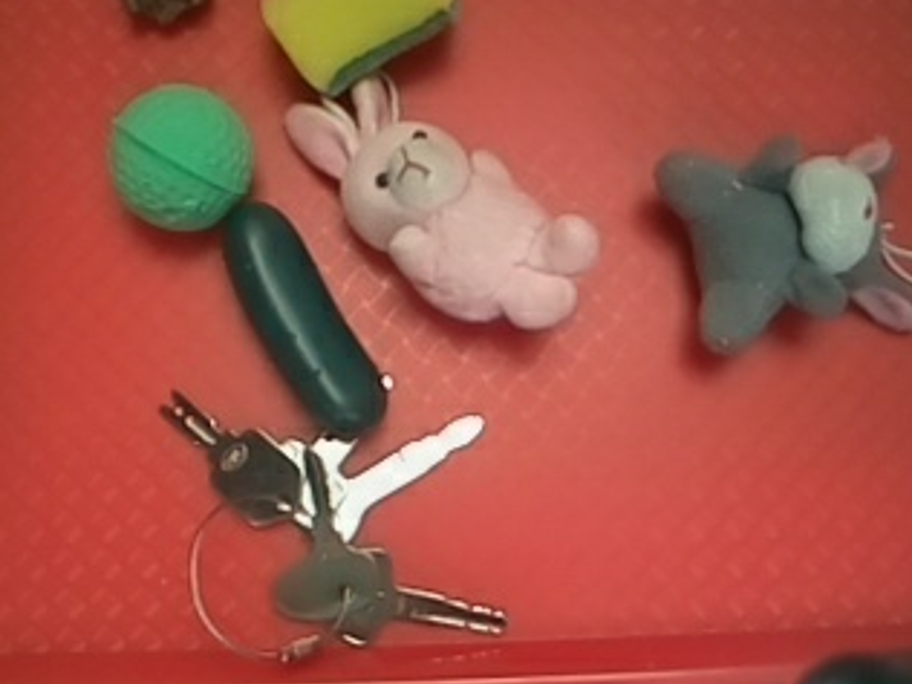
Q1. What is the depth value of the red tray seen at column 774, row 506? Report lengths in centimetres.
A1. 28.7 cm

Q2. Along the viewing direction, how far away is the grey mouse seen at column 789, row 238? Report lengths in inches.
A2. 10.9 in

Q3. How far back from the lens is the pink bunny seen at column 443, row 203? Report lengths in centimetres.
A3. 26.3 cm

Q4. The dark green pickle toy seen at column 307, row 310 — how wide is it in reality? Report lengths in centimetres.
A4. 2.3 cm

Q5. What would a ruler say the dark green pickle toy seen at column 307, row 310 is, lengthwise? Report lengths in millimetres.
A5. 75 mm

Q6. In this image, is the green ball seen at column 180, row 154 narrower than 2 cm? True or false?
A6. false

